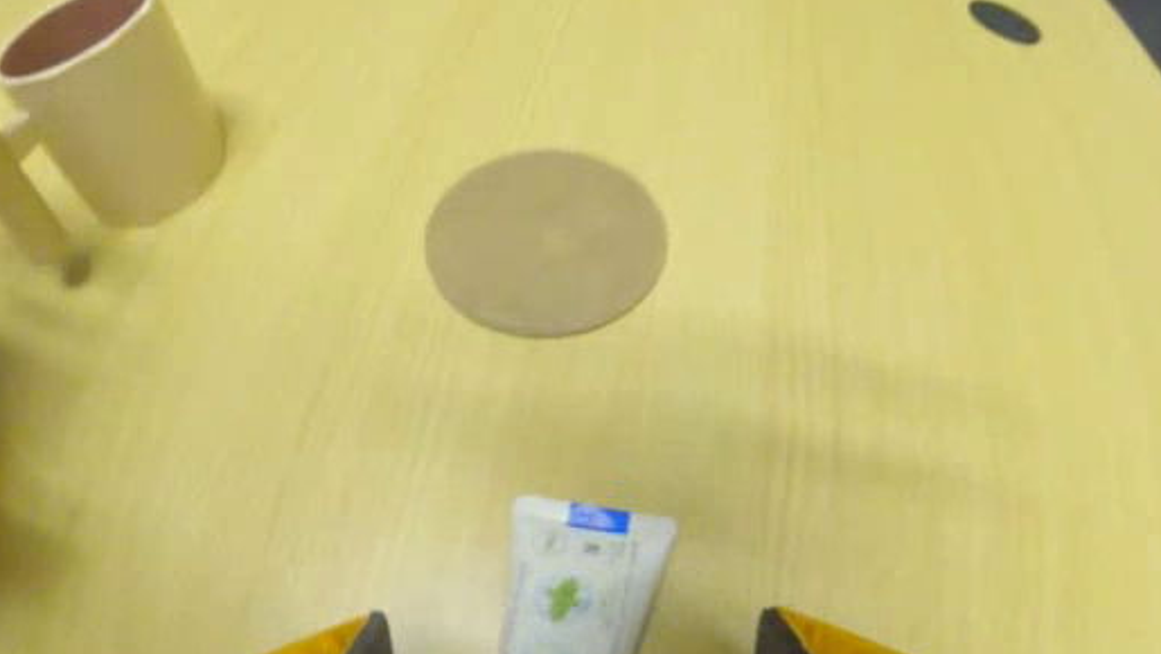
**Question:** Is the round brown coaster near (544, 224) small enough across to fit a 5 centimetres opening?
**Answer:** nope

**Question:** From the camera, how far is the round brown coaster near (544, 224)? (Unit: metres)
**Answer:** 0.259

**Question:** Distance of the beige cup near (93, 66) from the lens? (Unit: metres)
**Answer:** 0.192

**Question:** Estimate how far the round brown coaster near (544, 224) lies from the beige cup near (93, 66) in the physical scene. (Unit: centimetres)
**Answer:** 17.3

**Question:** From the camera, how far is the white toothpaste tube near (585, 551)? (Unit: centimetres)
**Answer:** 18.4

